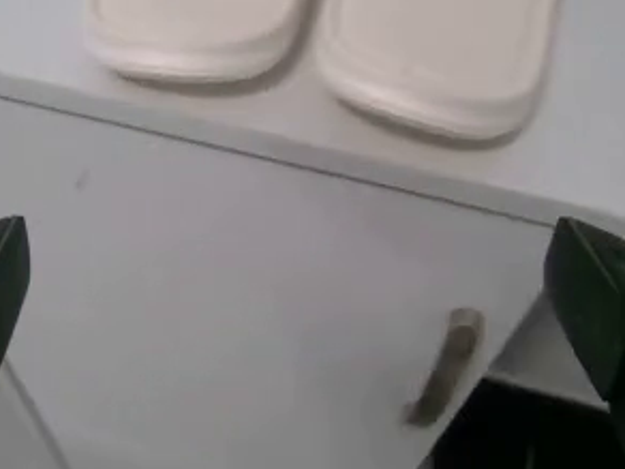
* **nearer item, the surface at column 174, row 448 vs the cream slippers seen at column 437, row 9:** The cream slippers seen at column 437, row 9.
* **range to the surface at column 52, row 210:** 30.7 cm.
* **farthest of the surface at column 129, row 382 and the surface at column 56, row 150:** The surface at column 129, row 382.
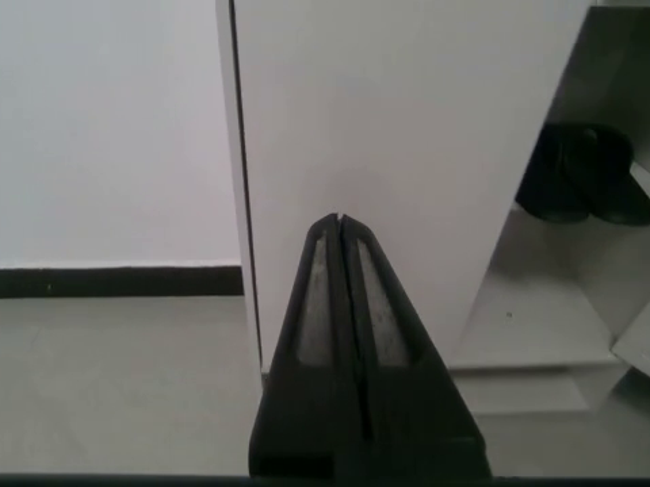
* **nearer item, the black slippers seen at column 582, row 176 vs the surface at column 275, row 23:** The surface at column 275, row 23.
* **range to the surface at column 68, row 237:** 80.3 cm.
* **farthest of the surface at column 312, row 165 and the surface at column 77, row 195:** The surface at column 77, row 195.
